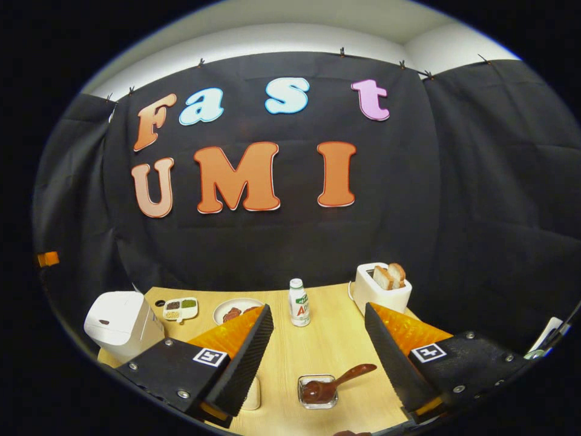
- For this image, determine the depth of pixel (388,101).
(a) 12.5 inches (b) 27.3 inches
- b
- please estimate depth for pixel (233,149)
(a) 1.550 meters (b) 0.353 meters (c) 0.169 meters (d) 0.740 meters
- d
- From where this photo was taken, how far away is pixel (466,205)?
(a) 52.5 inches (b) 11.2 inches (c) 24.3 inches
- c
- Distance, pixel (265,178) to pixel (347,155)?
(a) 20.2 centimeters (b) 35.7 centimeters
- b
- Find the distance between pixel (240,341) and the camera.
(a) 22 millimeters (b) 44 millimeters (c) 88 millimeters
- c
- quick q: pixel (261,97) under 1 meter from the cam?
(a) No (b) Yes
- b
